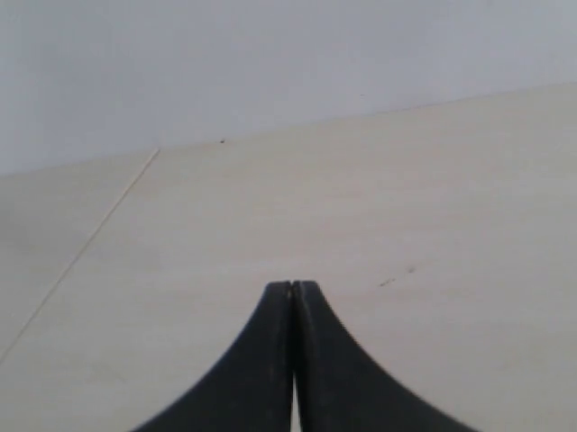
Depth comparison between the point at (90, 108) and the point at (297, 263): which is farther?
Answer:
the point at (90, 108)
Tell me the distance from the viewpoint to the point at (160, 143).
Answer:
733 millimeters
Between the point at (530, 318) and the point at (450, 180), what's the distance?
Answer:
196 millimeters
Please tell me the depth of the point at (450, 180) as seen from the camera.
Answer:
481 millimeters
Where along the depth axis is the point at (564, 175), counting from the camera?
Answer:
442 millimeters
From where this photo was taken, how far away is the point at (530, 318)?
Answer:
315 millimeters
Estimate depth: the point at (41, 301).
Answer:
475 millimeters
